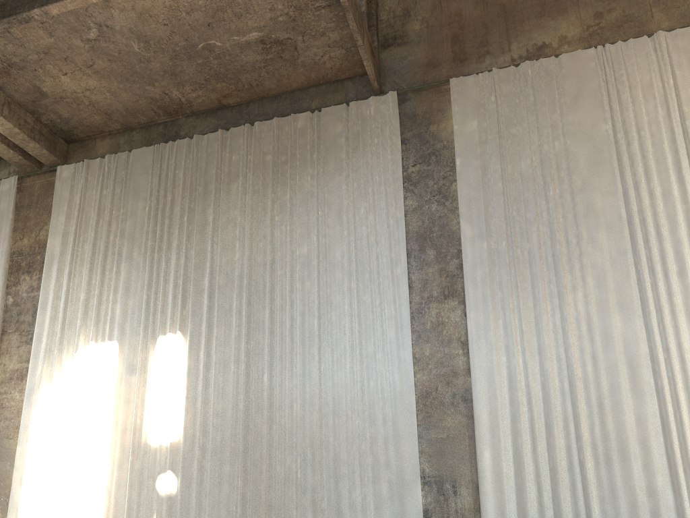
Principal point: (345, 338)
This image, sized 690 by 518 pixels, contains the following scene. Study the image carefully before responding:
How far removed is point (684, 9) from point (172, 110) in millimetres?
9700

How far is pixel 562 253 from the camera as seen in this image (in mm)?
9252

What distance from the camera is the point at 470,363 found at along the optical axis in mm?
9263

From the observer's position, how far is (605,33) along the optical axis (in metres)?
10.3

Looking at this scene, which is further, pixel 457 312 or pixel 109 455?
pixel 109 455

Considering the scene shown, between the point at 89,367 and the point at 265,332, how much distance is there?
143 inches

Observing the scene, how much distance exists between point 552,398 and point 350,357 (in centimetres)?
322

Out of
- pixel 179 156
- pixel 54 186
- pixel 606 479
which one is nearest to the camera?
pixel 606 479

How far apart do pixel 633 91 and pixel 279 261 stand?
258 inches

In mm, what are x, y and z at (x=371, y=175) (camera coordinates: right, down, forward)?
(480, -2944, 10677)

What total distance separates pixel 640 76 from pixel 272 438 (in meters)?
8.51

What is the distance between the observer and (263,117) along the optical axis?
12.0 m

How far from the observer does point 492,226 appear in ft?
32.3

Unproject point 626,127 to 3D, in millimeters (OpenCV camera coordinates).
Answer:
(4539, -3409, 9532)

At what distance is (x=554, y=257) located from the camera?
934 centimetres

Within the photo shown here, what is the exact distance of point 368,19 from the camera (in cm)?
1168

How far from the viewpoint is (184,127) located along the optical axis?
41.3 ft

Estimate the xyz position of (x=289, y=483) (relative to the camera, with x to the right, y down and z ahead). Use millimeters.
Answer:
(-896, 2321, 9548)

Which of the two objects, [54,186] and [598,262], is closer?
[598,262]

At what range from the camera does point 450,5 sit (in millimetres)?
11426

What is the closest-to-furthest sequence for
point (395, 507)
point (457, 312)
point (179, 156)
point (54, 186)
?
point (395, 507) → point (457, 312) → point (179, 156) → point (54, 186)

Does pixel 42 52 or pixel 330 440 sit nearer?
pixel 330 440

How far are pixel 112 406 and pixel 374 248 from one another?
18.4ft
